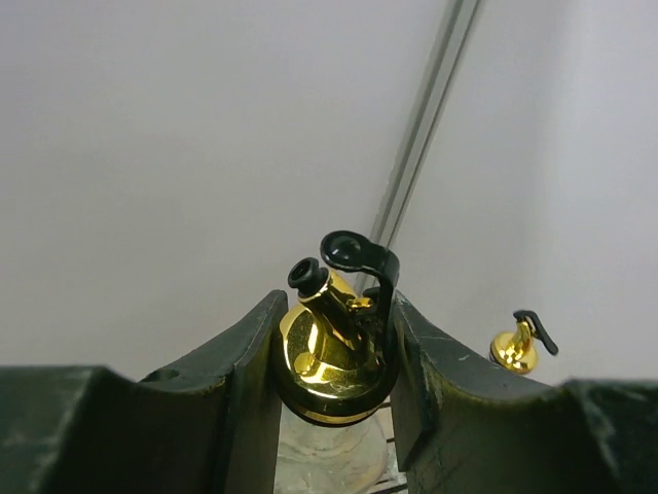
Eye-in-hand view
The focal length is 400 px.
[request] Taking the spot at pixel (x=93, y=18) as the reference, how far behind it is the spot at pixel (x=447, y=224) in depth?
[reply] About 35.8 centimetres.
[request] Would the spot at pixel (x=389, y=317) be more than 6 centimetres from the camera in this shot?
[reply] Yes.
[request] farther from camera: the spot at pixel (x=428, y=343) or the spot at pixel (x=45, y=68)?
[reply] The spot at pixel (x=45, y=68).
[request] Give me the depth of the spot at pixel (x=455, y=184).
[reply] About 55.6 centimetres.
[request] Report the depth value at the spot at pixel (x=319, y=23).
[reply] About 34.4 centimetres.
